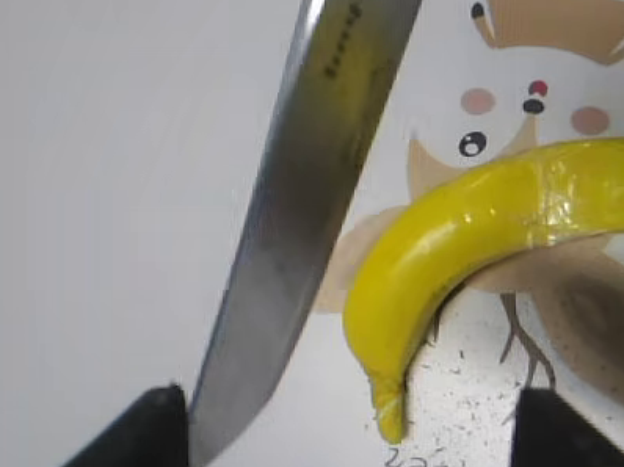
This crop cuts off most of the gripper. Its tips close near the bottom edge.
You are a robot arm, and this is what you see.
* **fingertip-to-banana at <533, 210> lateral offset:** right by 0.066 m
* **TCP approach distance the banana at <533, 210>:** 0.152 m
